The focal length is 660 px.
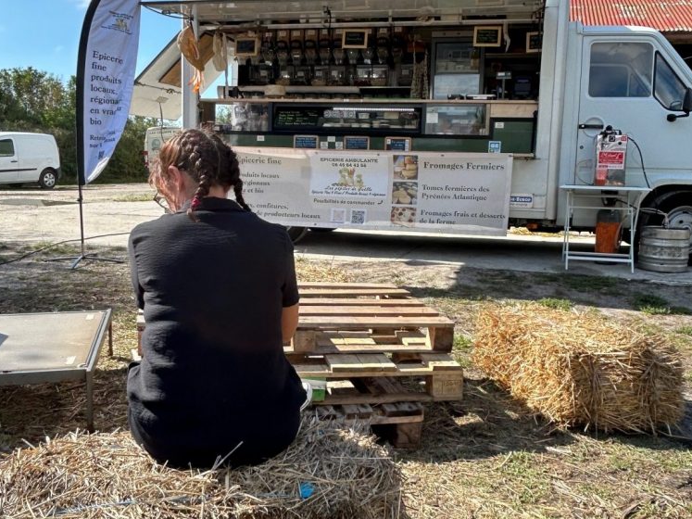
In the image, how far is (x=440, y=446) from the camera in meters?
3.38

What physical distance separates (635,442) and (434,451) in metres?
1.09

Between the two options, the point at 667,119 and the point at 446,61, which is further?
the point at 446,61

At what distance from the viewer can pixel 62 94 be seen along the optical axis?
123 ft

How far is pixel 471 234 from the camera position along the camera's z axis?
857 centimetres

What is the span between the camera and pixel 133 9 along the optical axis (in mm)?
7786

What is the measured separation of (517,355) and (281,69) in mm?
7987

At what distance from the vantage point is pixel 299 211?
910 cm

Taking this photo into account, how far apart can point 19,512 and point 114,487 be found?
0.24 meters

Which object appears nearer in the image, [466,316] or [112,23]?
[466,316]

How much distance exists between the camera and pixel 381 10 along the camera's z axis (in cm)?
904

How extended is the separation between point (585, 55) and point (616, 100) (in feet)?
2.23

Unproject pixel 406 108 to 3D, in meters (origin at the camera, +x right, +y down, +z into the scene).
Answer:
(0.79, -1.97, 8.64)

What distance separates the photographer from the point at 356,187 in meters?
8.80

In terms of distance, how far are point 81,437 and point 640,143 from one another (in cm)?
785

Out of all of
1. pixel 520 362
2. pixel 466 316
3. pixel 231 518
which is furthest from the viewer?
pixel 466 316

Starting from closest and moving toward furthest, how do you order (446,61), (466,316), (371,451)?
(371,451)
(466,316)
(446,61)

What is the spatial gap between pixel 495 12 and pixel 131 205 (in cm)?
1062

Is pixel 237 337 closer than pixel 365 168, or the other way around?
pixel 237 337

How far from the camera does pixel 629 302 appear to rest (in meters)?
6.57

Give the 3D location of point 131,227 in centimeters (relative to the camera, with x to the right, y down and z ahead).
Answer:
(-372, -55, 1140)

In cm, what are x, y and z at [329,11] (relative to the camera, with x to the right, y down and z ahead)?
(-23, -337, 897)

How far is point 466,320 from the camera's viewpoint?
18.7 ft
